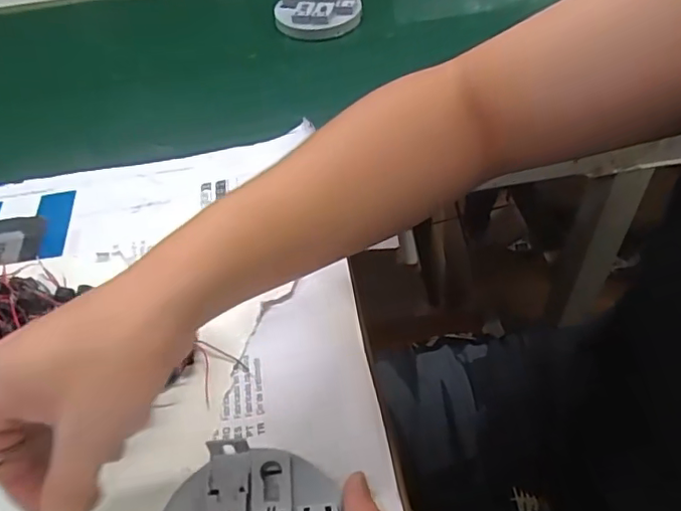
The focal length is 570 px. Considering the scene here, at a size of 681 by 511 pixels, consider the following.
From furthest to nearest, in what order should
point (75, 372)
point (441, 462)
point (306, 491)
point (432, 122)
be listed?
point (441, 462) > point (432, 122) > point (306, 491) > point (75, 372)

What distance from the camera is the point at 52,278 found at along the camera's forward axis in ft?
1.384

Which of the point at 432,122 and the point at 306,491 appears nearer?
the point at 306,491

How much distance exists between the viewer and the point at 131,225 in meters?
0.463

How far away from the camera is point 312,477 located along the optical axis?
31.3cm

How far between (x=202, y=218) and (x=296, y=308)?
0.442 feet

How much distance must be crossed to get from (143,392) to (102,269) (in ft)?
0.707

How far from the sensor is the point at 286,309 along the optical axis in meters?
0.398

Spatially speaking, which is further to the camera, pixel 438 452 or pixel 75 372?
pixel 438 452

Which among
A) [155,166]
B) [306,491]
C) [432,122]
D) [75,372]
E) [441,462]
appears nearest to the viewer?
[75,372]

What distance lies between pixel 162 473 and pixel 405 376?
0.805ft

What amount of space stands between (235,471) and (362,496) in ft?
0.238

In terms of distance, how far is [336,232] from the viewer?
33.0 cm

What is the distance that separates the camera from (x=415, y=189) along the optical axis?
35.1 cm

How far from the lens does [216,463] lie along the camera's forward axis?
1.055 feet

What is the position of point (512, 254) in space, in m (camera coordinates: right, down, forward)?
(0.355, -0.001, 1.205)

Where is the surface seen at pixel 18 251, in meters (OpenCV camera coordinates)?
(-0.263, -0.003, 0.460)

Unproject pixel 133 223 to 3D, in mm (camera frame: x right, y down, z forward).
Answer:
(-170, -26, 464)

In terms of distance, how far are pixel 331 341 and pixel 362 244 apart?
0.243ft

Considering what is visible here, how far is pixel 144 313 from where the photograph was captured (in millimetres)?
248

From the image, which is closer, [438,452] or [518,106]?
[518,106]

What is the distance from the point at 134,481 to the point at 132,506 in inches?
0.55

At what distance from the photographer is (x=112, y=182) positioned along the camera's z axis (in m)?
0.497
